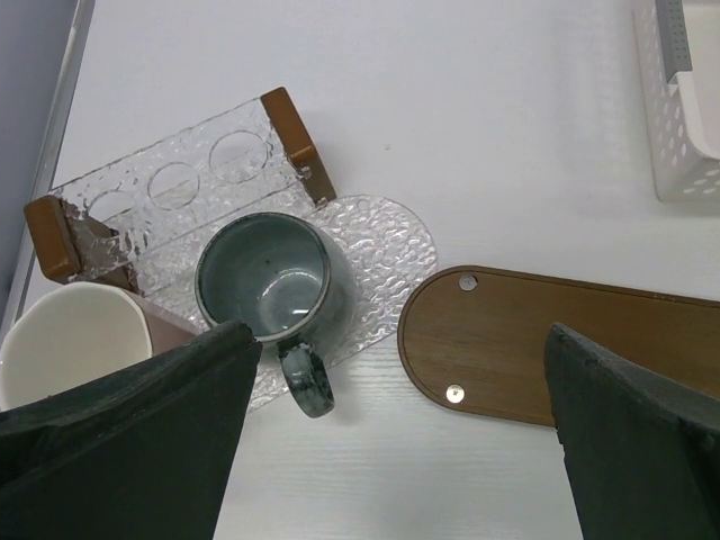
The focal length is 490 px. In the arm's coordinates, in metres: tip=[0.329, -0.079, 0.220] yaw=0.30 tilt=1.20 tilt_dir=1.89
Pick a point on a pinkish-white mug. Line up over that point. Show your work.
Pinkish-white mug: pixel (74, 343)
Where the gripper would land: (420, 385)
Gap right in the image ≈ -0.190 m
Gap up in the image ≈ 0.016 m
Image right, in the arm's axes = (cos(yaw), sin(yaw)) = (cos(0.30), sin(0.30)) = (0.955, 0.296)
Image up, in the arm's axes = (-sin(yaw), cos(yaw)) = (-0.296, 0.955)
Move = gap right * image right + gap up * image up = -0.190 * (0.955, 0.296) + 0.016 * (-0.296, 0.955) = (-0.186, -0.041) m
Goal = tip + move = (0.329, -0.079) + (-0.186, -0.041) = (0.143, -0.120) m
Distance to move = sqrt((-0.186)^2 + (-0.041)^2) = 0.190 m
Lined up to begin with (within 0.02 m)? 0.190 >= 0.02, so no
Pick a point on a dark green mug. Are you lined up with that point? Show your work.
Dark green mug: pixel (266, 281)
Where the gripper would land: (420, 385)
Gap right in the image ≈ -0.112 m
Gap up in the image ≈ 0.073 m
Image right, in the arm's axes = (cos(yaw), sin(yaw)) = (cos(0.30), sin(0.30)) = (0.955, 0.296)
Image up, in the arm's axes = (-sin(yaw), cos(yaw)) = (-0.296, 0.955)
Move = gap right * image right + gap up * image up = -0.112 * (0.955, 0.296) + 0.073 * (-0.296, 0.955) = (-0.129, 0.037) m
Goal = tip + move = (0.329, -0.079) + (-0.129, 0.037) = (0.200, -0.042) m
Distance to move = sqrt((-0.129)^2 + 0.037^2) = 0.134 m
Lined up (within 0.02 m)? 0.134 >= 0.02, so no
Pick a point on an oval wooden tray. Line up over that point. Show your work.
Oval wooden tray: pixel (649, 350)
Where the gripper would land: (420, 385)
Gap right in the image ≈ 0.153 m
Gap up in the image ≈ 0.023 m
Image right, in the arm's axes = (cos(yaw), sin(yaw)) = (cos(0.30), sin(0.30)) = (0.955, 0.296)
Image up, in the arm's axes = (-sin(yaw), cos(yaw)) = (-0.296, 0.955)
Move = gap right * image right + gap up * image up = 0.153 * (0.955, 0.296) + 0.023 * (-0.296, 0.955) = (0.139, 0.067) m
Goal = tip + move = (0.329, -0.079) + (0.139, 0.067) = (0.468, -0.012) m
Distance to move = sqrt(0.139^2 + 0.067^2) = 0.154 m
Lined up to begin with (within 0.02 m)? 0.154 >= 0.02, so no
